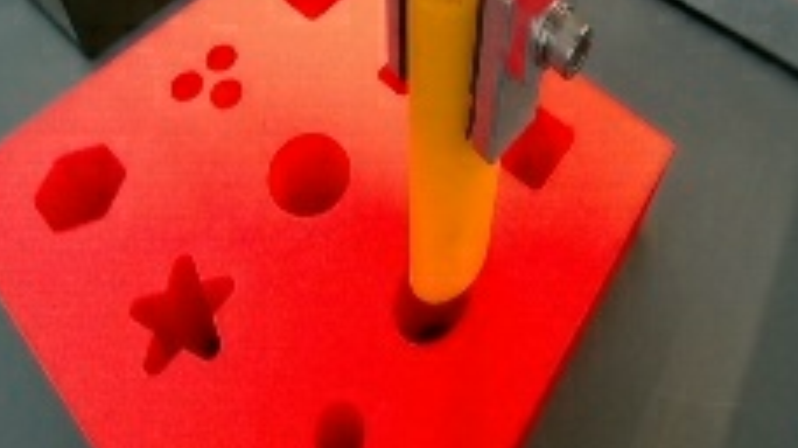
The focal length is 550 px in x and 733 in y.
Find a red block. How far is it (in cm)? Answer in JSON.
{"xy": [222, 330], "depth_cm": 20.1}
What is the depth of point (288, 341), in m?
0.20
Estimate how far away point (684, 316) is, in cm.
26.7
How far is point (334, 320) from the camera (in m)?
0.20
